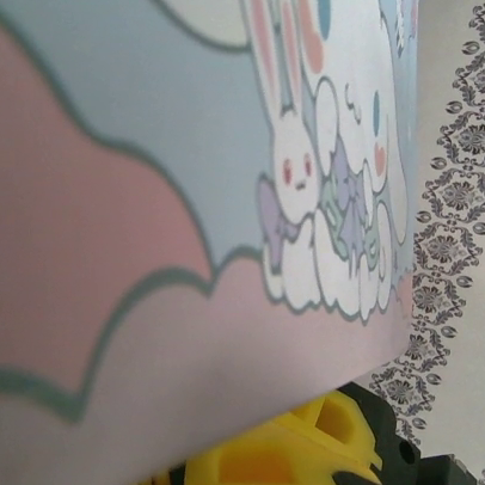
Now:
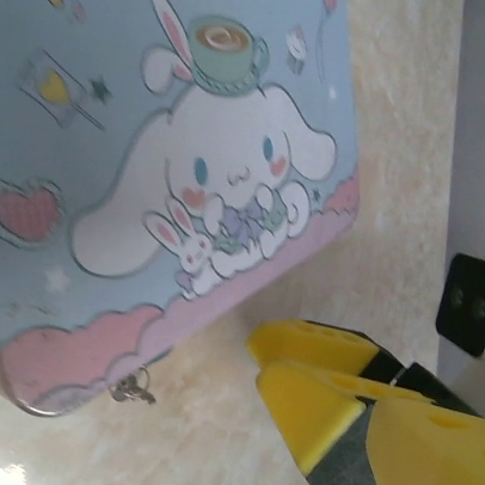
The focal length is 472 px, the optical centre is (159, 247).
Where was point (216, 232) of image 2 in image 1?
moved
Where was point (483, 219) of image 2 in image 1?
[424, 113]
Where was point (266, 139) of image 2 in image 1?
moved
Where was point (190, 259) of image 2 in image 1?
moved
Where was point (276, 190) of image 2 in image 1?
moved
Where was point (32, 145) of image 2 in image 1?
out of view
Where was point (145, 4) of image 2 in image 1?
out of view
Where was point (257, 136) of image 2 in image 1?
moved
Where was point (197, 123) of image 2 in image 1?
out of view
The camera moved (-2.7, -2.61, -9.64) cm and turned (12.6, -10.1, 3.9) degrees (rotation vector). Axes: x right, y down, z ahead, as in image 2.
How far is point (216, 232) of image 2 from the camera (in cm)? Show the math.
Same point in image 1: it moved, so can't triangulate
Depth: about 14.4 cm
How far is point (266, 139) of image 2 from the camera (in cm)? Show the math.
Same point in image 1: it moved, so can't triangulate
Depth: about 15.8 cm
